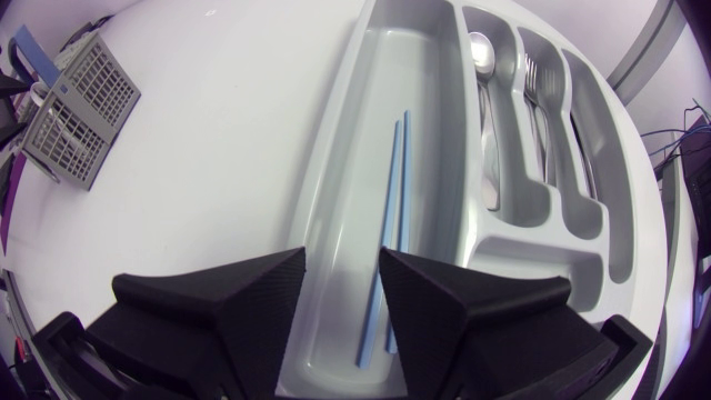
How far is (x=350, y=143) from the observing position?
17.7 centimetres

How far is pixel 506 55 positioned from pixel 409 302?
24.7cm

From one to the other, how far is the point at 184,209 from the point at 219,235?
0.041 m

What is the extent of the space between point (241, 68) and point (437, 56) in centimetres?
20.6

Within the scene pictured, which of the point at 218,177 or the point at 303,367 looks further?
the point at 218,177

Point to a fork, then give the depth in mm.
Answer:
[530,80], 207 mm

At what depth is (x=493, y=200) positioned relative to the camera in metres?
0.166

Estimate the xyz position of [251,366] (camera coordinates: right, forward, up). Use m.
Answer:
(-0.031, 0.065, -0.060)

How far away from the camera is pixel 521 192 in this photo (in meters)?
0.150

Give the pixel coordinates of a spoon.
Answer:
[483,101]

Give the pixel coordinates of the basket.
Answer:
(83, 106)

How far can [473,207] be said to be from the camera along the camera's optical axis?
0.389ft

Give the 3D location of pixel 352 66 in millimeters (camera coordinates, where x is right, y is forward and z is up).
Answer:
(5, 150, 78)

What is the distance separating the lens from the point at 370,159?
18.1cm

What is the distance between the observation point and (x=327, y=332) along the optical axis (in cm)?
13.6

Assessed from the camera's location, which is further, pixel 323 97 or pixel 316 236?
pixel 323 97

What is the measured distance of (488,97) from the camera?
0.654ft

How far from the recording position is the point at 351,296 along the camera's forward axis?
0.145 meters

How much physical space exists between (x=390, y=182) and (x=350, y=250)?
0.176 feet

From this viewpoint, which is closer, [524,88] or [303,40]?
[524,88]
